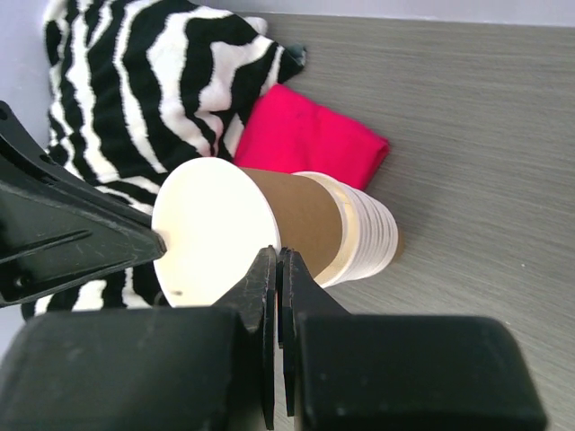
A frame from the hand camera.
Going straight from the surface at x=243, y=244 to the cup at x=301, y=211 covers 37 mm.
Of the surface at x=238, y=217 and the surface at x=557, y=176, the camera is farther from the surface at x=557, y=176.
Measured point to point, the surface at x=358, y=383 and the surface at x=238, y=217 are 163 mm apart.
